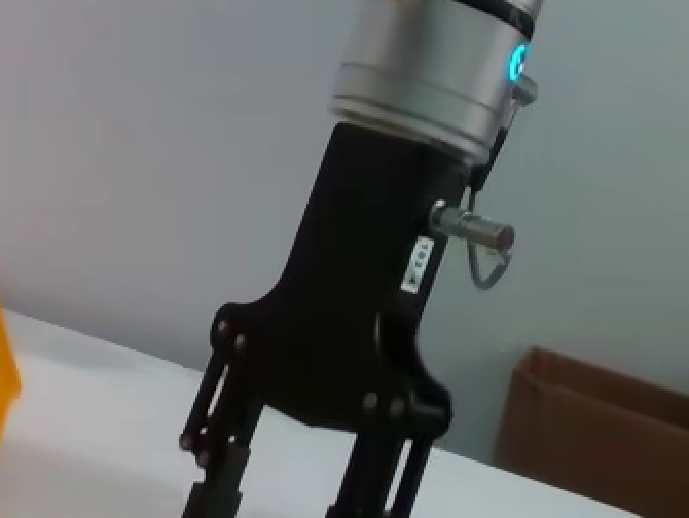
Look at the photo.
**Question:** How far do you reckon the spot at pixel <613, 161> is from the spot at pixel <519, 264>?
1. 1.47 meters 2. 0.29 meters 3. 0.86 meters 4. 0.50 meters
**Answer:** 2.

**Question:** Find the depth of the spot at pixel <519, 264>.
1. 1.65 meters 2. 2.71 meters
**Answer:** 2.

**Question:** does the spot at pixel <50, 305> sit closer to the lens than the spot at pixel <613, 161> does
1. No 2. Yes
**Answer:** 2.

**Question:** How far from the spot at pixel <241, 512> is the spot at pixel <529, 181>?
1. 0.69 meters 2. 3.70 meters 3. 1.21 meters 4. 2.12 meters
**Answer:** 4.

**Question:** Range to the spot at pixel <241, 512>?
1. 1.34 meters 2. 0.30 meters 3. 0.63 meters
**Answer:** 3.

